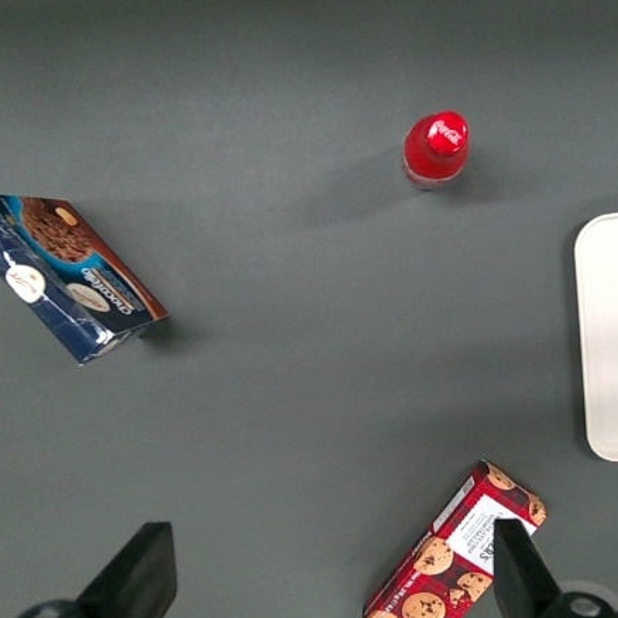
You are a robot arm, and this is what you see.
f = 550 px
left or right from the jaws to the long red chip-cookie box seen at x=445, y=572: Right
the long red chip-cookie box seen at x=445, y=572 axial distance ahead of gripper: 36.4 centimetres
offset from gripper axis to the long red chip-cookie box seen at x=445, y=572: 9.3 centimetres to the right, then 24.5 centimetres down
